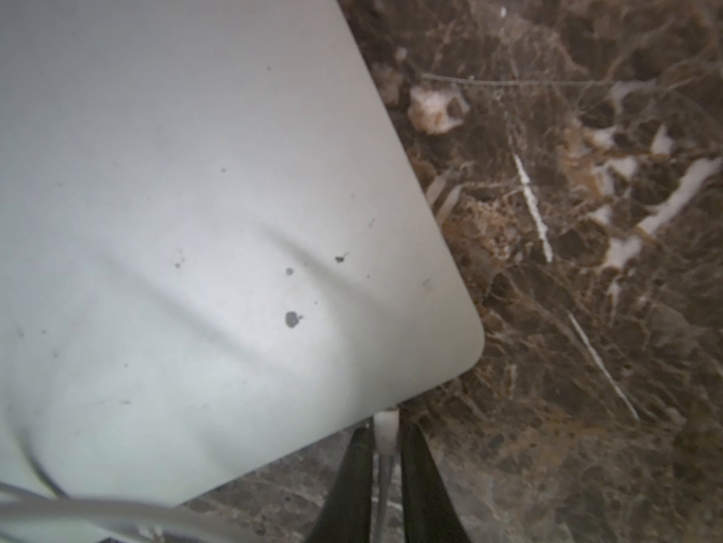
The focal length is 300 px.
The distance from the camera to pixel (149, 372) comes out to 9.4 cm.
In this image, the depth of pixel (647, 301) is roughly 8.4 cm.
The depth at pixel (347, 365) is 8.5 cm.
The estimated depth of pixel (713, 258) from the camera is 8.0 cm.
The distance separating pixel (574, 148) and pixel (347, 365) is roughly 8.5 cm.
The distance of pixel (647, 301) from pixel (152, 231) is about 14.3 cm.
